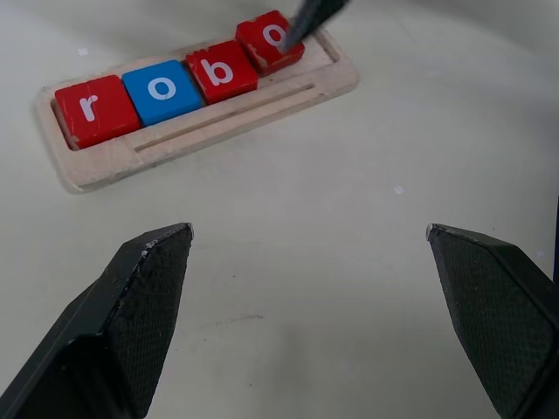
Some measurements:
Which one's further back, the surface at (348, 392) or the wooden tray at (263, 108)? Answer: Looks like the wooden tray at (263, 108).
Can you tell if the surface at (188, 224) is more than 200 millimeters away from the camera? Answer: no
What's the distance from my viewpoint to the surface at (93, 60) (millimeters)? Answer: Looks like 179 millimeters.
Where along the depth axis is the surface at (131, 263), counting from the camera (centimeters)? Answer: Looks like 6.9 centimeters.
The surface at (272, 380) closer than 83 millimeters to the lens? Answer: no
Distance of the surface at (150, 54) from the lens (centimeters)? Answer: 18.6 centimeters or so.
